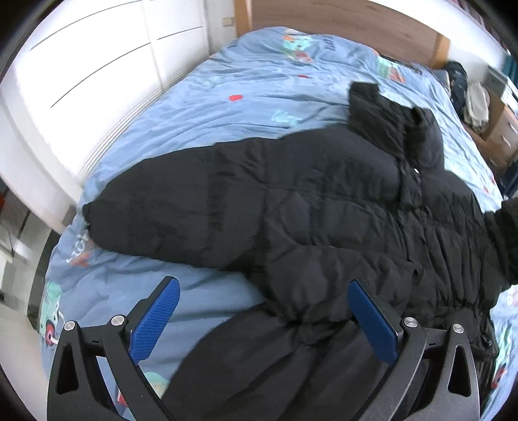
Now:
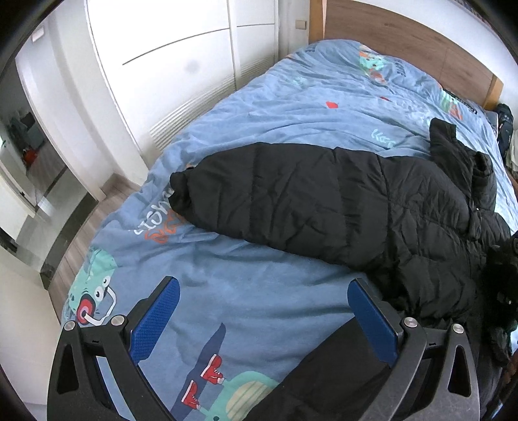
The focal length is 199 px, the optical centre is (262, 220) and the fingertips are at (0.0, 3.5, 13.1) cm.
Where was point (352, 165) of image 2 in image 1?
[223, 158]
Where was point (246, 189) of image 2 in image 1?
[125, 209]
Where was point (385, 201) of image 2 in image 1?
[261, 188]
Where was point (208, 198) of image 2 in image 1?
[101, 223]
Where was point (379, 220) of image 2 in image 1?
[248, 213]
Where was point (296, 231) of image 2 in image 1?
[161, 240]
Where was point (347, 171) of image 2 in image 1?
[217, 166]
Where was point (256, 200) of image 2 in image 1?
[131, 217]
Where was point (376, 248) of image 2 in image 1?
[242, 245]
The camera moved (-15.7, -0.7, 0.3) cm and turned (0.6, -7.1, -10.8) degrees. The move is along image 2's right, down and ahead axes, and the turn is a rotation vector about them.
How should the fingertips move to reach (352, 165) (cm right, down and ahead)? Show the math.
Same point in image 1: (223, 158)
Lens distortion: too large to triangulate
Depth ≈ 30.6 cm
Right of the camera ≈ 15.5 cm
Down from the camera ≈ -9.3 cm
From the fingertips = (right, down, depth) − fingertips = (15.5, -9.3, 30.6) − (0.0, 3.5, 13.1) = (15.5, -12.8, 17.5) cm
Would the fingertips close on that exact spot? no
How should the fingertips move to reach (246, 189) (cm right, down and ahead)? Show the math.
Same point in image 1: (125, 209)
Lens distortion: too large to triangulate
Depth ≈ 28.9 cm
Right of the camera = (x − centre x) × depth / focal length = (246 − 262) × 28.9 / 199 = -2.3 cm
Down from the camera = (y − centre y) × depth / focal length = (189 − 220) × 28.9 / 199 = -4.5 cm
From the fingertips = (right, down, depth) − fingertips = (-2.3, -4.5, 28.9) − (0.0, 3.5, 13.1) = (-2.3, -8.0, 15.8) cm
Would the fingertips close on that exact spot? no
